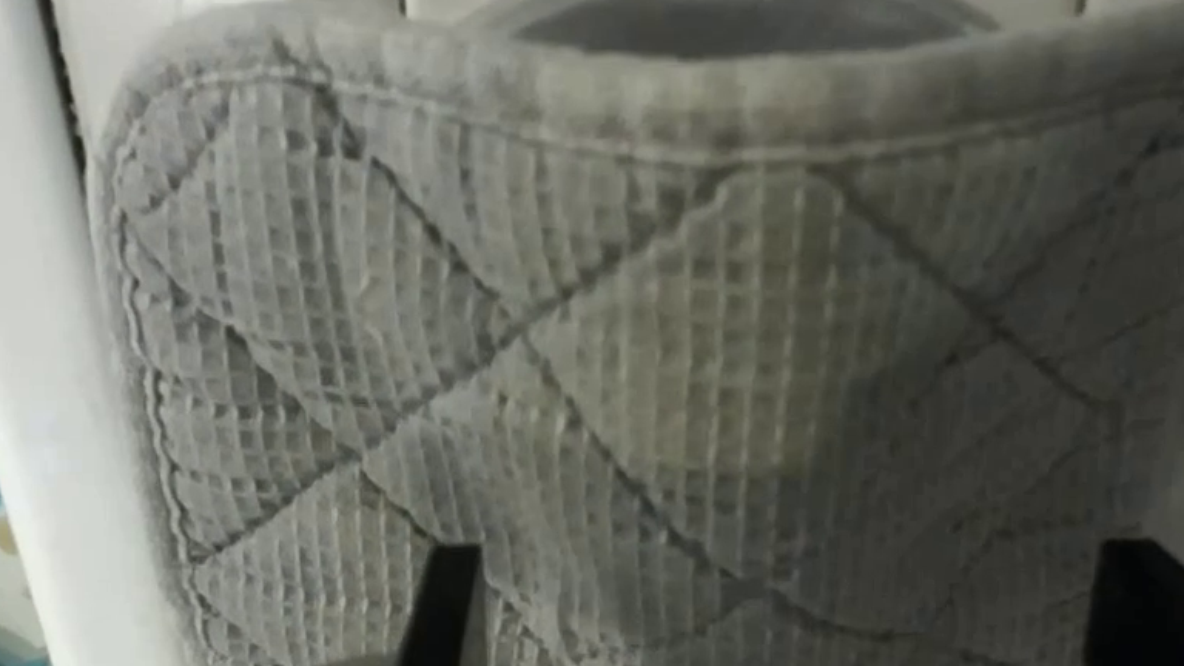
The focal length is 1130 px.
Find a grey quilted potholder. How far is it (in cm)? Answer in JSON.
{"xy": [708, 329], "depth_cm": 12.5}
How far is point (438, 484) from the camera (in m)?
0.162
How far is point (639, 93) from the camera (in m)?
0.111
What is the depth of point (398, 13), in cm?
18.0
